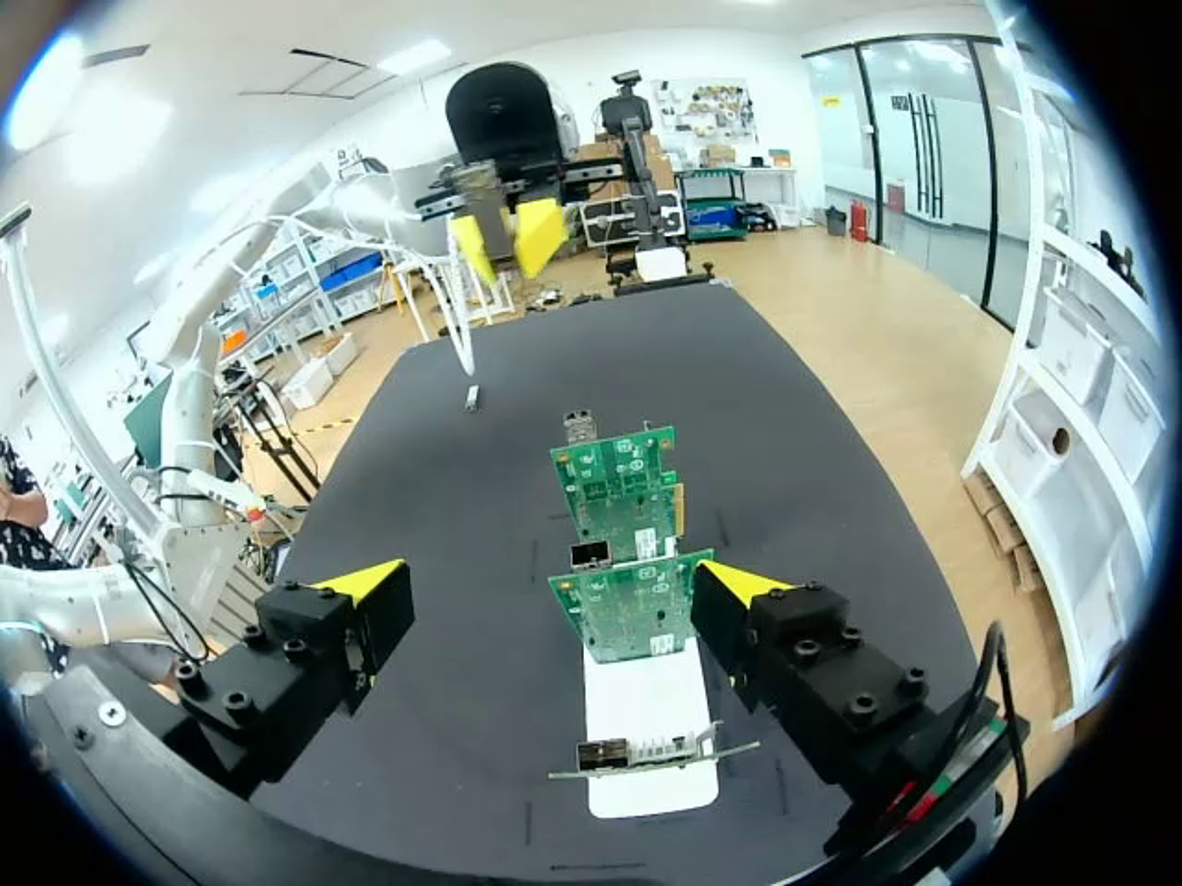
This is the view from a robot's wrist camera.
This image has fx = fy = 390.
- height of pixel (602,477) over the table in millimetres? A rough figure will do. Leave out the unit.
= 121
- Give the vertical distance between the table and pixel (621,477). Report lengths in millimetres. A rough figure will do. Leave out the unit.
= 118
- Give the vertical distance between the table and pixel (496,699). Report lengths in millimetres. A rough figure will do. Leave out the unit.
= 0
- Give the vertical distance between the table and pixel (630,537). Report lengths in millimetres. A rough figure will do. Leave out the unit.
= 61
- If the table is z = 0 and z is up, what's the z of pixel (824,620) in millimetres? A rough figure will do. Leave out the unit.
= 201
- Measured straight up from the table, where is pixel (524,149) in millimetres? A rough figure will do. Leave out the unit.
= 294
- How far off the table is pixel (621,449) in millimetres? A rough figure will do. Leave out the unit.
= 138
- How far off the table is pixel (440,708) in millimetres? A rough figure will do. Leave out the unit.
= 0
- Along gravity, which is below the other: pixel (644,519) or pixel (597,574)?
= pixel (644,519)
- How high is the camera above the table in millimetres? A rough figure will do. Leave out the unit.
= 278
